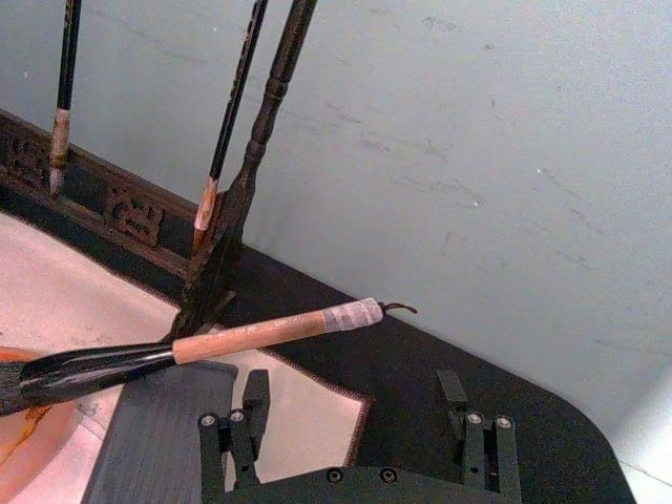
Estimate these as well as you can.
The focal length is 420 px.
### Report the depth value at the brush at pixel 264,331. [cm]
about 22.8 centimeters

### what is distance of the spot at pixel 123,421 to the camera
[cm]
about 20.4 centimeters

### What depth does the camera see the spot at pixel 383,159 at (cm)?
about 42.4 centimeters

### Which is the far one, the spot at pixel 312,259 or the spot at pixel 376,117?
the spot at pixel 312,259

### Tell me the distance from the viewpoint to the spot at pixel 188,411. [cm]
about 21.9 centimeters

### What is the Euclidean distance between the brush at pixel 264,331 and the spot at pixel 312,259 (cm)?
about 26.4 centimeters

### Please report how much more distance separates the camera from the spot at pixel 414,305 than from the spot at pixel 621,126. [cm]
about 11.7 centimeters

